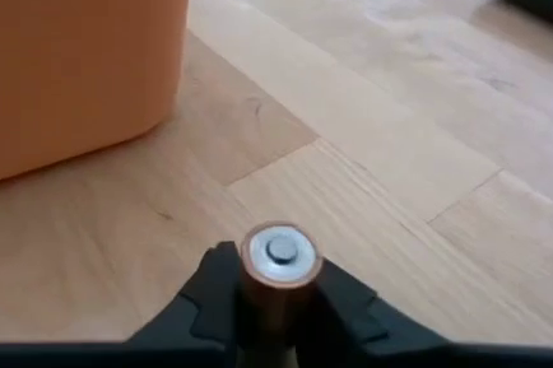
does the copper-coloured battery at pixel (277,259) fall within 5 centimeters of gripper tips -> Yes.
